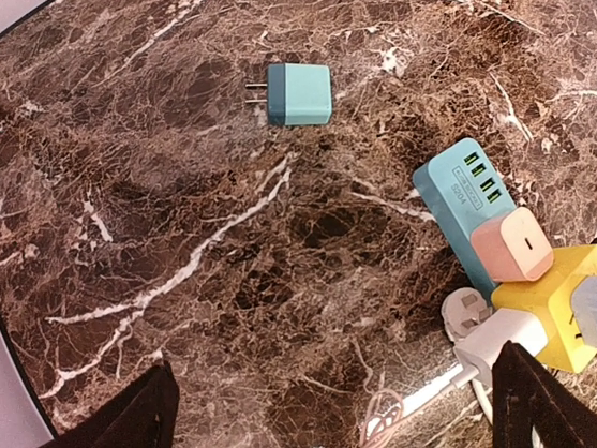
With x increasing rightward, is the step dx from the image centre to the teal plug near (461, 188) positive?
yes
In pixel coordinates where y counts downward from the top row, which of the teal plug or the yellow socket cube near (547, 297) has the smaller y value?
the teal plug
